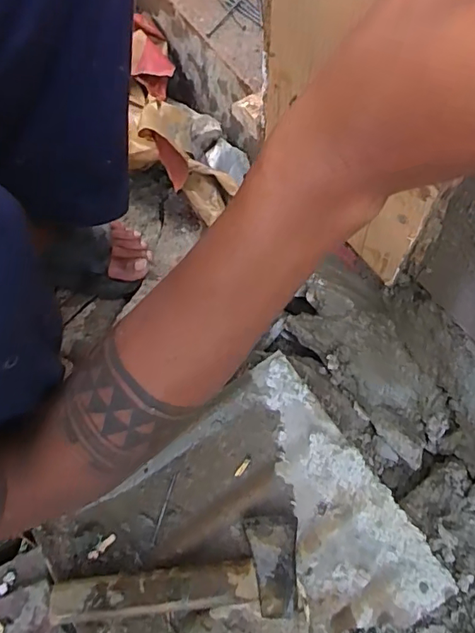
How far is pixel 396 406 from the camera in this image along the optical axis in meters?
0.586

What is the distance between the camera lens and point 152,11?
763 millimetres

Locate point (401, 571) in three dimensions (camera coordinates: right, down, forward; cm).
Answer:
(16.5, 25.5, 52.3)

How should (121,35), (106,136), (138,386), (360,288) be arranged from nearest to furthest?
(138,386) → (121,35) → (106,136) → (360,288)

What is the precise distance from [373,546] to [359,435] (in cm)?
11.8

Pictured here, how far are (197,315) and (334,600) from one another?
41.6 cm

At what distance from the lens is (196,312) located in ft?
0.775

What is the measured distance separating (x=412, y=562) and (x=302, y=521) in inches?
4.46

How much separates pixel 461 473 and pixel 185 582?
0.313 m

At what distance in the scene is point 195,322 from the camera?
238mm

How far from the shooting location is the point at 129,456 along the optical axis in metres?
0.271

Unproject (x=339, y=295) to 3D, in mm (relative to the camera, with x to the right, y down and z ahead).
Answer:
(130, -28, 643)

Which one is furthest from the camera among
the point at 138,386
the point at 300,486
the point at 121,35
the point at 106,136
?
the point at 300,486

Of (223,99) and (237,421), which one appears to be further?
(223,99)

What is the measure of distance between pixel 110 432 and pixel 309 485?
346 millimetres

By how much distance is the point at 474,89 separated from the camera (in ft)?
0.477

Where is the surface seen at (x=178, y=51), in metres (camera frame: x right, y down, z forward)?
(-0.091, -0.407, 0.755)

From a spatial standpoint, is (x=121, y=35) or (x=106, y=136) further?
(x=106, y=136)

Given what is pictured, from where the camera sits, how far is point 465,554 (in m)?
0.536

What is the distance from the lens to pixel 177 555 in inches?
21.17

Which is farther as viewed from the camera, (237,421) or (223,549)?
(237,421)

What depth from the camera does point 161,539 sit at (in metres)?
0.548

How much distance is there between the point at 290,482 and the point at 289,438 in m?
0.046
